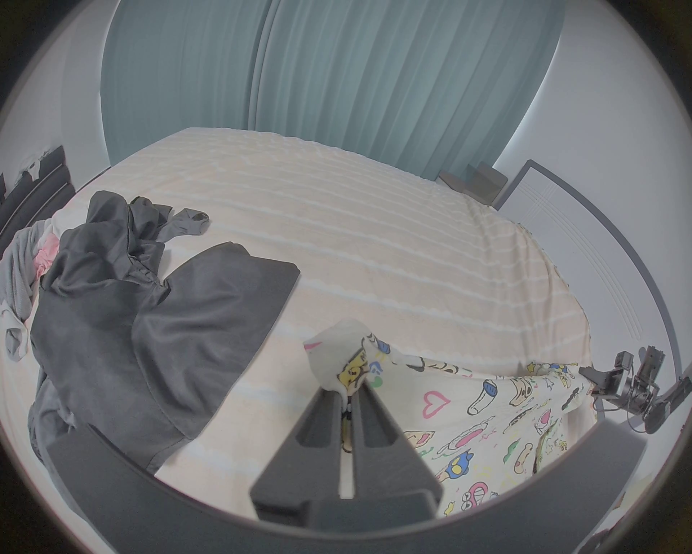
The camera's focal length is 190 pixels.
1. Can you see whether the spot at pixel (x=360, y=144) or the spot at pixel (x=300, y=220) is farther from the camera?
The spot at pixel (x=360, y=144) is the farther one.
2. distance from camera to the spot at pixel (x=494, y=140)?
Looks like 968 mm.
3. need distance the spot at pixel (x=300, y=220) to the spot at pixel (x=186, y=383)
I'd say 318 mm.
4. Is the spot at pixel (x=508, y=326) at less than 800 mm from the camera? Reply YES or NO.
YES
